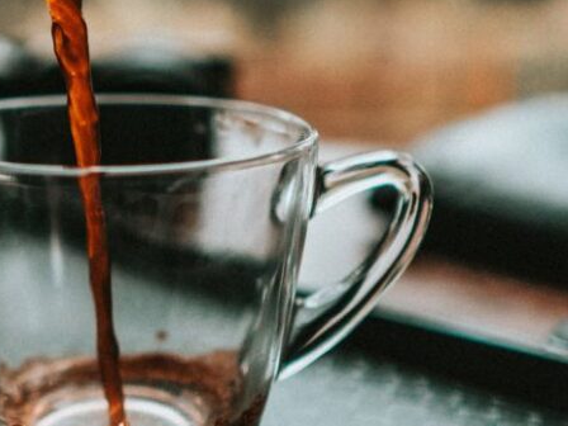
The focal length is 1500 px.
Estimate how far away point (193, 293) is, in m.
0.28
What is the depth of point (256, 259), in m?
0.28
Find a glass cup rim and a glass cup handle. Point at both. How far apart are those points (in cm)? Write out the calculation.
Glass cup rim: pixel (108, 170), depth ≈ 25.9 cm
Glass cup handle: pixel (378, 268), depth ≈ 30.0 cm
Gap across the image ≈ 5.8 cm
Depth gap = 30.0 - 25.9 = 4.1 cm
Total distance = √(gap across the image² + depth gap²) = √(5.8² + 4.1²) = 7.1 cm
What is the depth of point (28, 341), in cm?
28.1
